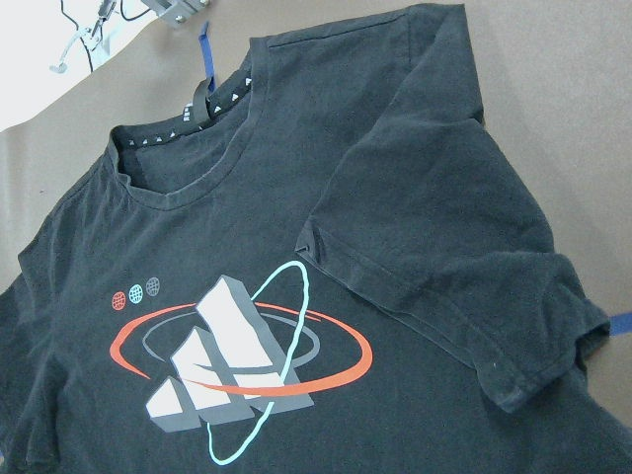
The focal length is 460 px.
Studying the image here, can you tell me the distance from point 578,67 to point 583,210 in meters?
0.09

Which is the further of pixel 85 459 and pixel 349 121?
pixel 85 459

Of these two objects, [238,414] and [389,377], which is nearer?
[389,377]

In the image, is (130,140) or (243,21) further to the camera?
(130,140)

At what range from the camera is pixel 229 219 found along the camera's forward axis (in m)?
0.39

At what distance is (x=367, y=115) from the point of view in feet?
1.10

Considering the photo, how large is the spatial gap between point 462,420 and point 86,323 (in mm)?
369

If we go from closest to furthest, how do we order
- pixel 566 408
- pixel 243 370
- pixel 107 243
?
pixel 566 408 → pixel 243 370 → pixel 107 243

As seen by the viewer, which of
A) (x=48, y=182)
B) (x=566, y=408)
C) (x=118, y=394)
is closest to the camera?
(x=566, y=408)

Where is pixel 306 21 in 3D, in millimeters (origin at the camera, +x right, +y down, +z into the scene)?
(-9, -183, 390)

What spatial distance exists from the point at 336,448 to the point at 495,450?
0.10 meters

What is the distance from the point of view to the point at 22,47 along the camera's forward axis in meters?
0.87

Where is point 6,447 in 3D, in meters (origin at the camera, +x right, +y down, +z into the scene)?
(-0.325, 0.222, 0.474)

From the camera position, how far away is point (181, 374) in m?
0.38

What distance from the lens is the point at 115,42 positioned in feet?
2.36

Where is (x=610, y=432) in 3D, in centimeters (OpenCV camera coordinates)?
(14.0, 9.4, 21.7)

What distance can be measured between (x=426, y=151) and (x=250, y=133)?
0.16 meters

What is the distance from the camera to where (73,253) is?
48.9 cm

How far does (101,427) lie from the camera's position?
1.368ft

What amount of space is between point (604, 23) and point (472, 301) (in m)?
0.18

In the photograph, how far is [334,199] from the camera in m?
0.33

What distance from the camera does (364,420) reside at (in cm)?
29.7

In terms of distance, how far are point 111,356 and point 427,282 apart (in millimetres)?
313
